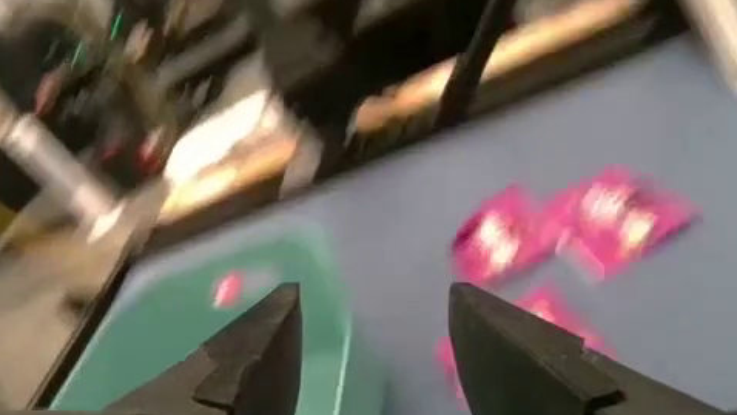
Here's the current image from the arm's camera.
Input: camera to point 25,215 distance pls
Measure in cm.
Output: 379.9 centimetres
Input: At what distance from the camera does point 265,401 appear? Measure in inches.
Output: 2.8 inches
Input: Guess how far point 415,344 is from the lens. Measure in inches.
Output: 14.2 inches
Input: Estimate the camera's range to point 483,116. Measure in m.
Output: 0.545 metres
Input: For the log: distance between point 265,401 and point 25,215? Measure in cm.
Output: 462.1 centimetres
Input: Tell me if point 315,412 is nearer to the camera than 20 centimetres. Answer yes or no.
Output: no
